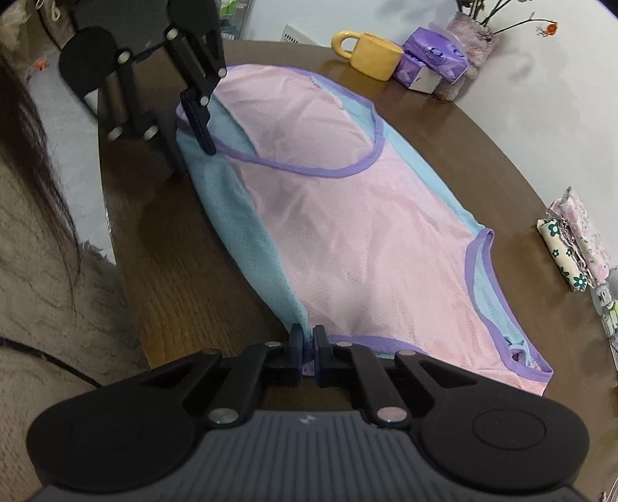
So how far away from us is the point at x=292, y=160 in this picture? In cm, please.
26.7 centimeters.
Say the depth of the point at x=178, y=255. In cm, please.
18.9 centimeters.
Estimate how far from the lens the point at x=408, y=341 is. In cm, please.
20.3 centimeters.
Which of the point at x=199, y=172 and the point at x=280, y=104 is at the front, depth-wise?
The point at x=199, y=172.
